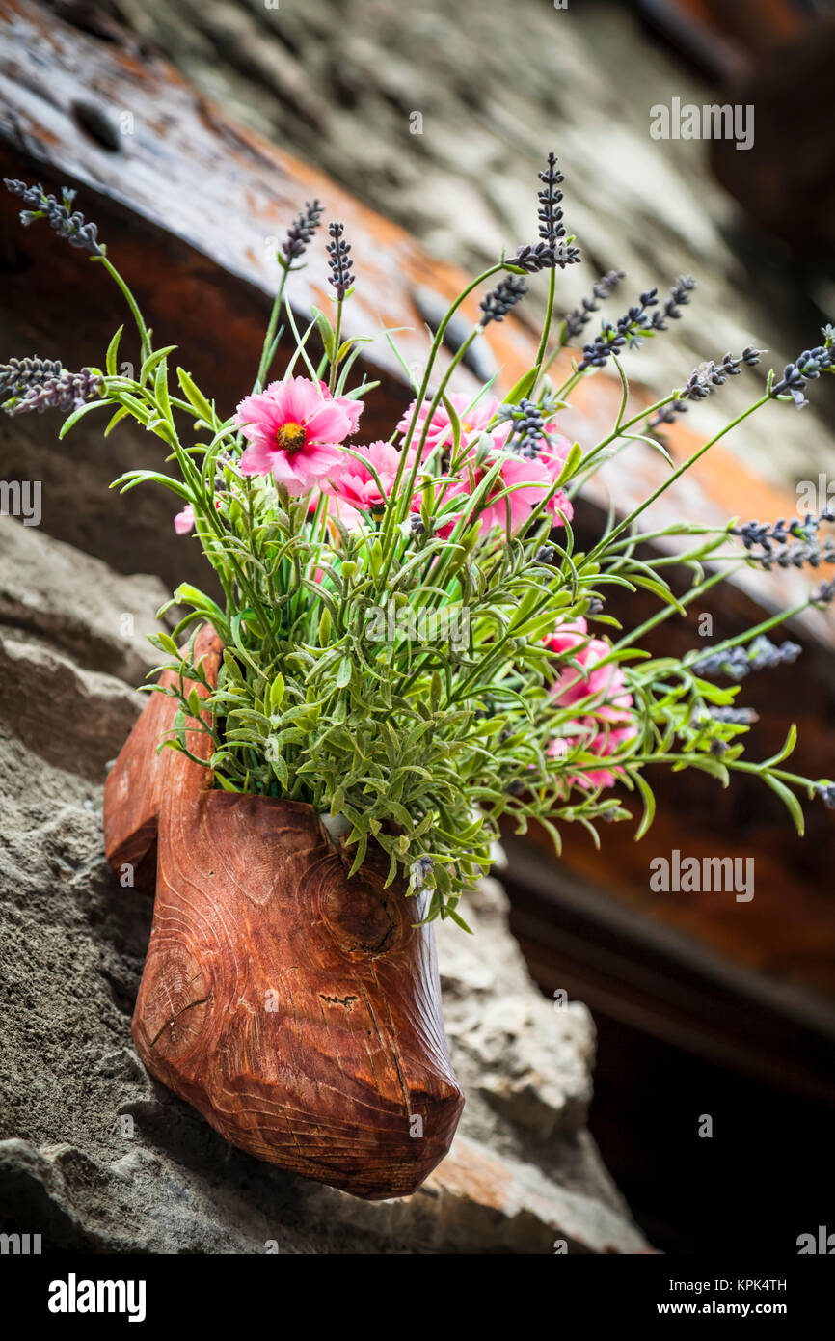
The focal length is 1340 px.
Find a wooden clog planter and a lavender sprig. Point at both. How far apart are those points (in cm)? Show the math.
Wooden clog planter: at (282, 976), depth ≈ 55.1 cm
Lavender sprig: at (549, 227), depth ≈ 50.5 cm
Difference in the image plane ≈ 31.1 cm
Depth difference = 55.1 − 50.5 = 4.6 cm
Distance = √(difference in the image plane² + depth difference²) = √(31.1² + 4.6²) = 31.4 cm
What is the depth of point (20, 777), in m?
0.667
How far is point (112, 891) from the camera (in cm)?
65.6
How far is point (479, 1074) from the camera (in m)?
0.819
